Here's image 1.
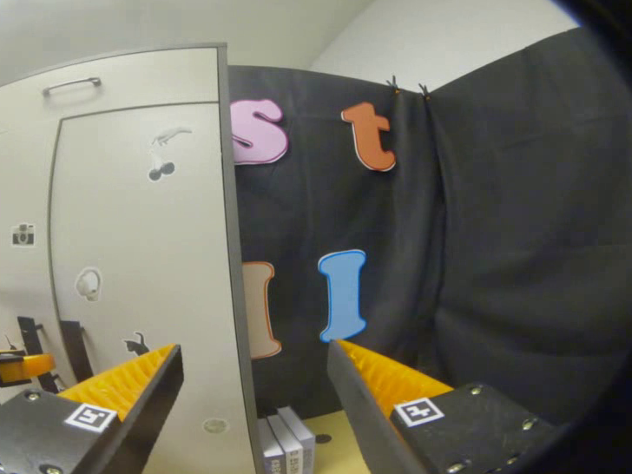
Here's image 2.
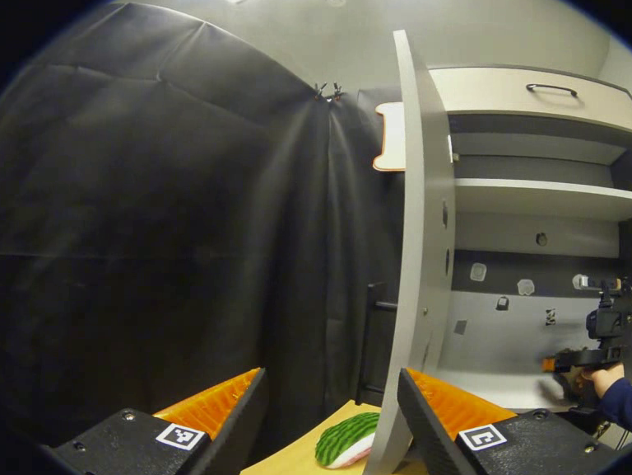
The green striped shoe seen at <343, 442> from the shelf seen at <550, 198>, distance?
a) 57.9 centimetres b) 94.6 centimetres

b) 94.6 centimetres

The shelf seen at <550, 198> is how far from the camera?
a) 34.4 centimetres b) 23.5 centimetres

a) 34.4 centimetres

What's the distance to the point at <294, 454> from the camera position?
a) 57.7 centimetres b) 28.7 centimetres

a) 57.7 centimetres

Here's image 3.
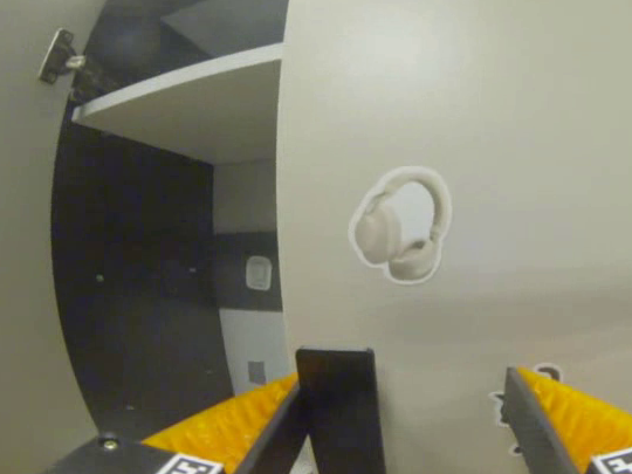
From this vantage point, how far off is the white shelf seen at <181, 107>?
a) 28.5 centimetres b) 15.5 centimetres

a) 28.5 centimetres

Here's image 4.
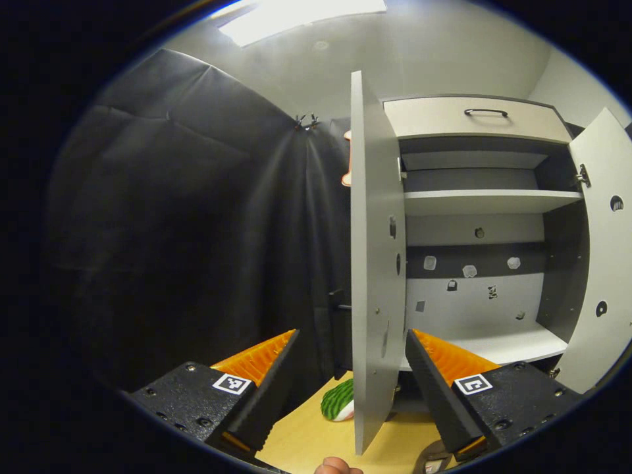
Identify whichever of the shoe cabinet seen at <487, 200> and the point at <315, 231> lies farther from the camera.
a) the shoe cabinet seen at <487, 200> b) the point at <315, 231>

b) the point at <315, 231>

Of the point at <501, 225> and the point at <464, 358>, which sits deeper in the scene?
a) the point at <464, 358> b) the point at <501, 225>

b) the point at <501, 225>

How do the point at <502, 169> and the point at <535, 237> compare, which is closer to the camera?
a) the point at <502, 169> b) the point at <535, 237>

b) the point at <535, 237>

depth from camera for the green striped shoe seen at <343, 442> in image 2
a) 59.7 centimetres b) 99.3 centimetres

a) 59.7 centimetres

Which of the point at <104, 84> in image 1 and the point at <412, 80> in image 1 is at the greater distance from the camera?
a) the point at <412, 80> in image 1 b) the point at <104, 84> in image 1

a) the point at <412, 80> in image 1

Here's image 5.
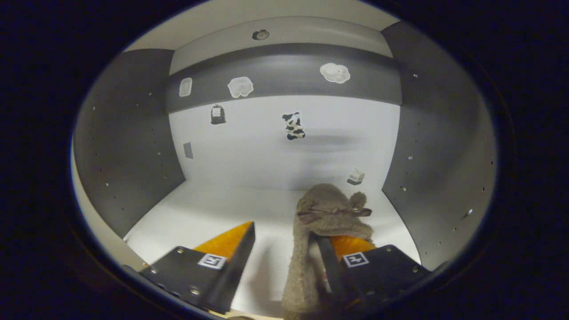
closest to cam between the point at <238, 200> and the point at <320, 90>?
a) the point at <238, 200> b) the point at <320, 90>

b) the point at <320, 90>

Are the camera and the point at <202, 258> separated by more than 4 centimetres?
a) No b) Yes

b) Yes

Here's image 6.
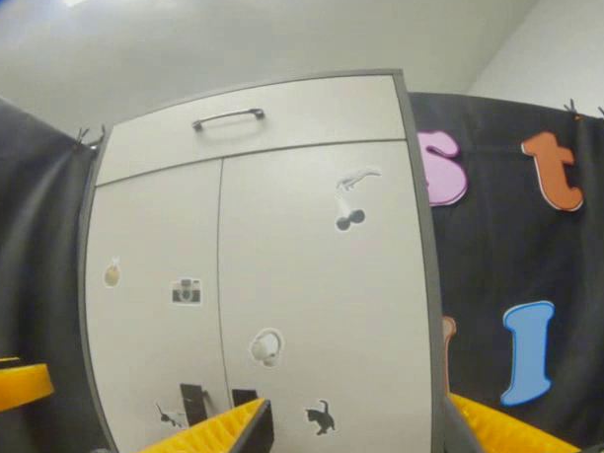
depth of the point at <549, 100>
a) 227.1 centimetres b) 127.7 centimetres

b) 127.7 centimetres

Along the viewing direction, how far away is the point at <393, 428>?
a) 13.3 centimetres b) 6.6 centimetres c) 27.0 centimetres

c) 27.0 centimetres

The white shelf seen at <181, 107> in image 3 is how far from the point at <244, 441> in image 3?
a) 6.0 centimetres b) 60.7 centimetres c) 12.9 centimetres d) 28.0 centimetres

d) 28.0 centimetres

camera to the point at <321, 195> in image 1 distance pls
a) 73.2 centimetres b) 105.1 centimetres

a) 73.2 centimetres

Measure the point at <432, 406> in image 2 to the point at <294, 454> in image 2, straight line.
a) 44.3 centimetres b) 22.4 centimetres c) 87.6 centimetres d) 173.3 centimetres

c) 87.6 centimetres

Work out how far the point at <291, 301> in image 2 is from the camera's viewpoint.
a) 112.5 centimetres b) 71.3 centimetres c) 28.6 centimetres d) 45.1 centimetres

b) 71.3 centimetres

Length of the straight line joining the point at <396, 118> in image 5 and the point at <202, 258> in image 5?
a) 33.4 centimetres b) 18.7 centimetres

a) 33.4 centimetres

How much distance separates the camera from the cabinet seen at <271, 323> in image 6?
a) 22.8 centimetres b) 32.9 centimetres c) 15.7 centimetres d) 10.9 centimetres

b) 32.9 centimetres

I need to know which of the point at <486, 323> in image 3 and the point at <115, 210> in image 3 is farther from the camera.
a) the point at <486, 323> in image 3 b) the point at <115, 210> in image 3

b) the point at <115, 210> in image 3

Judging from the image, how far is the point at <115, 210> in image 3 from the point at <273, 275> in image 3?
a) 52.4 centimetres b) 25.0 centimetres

b) 25.0 centimetres

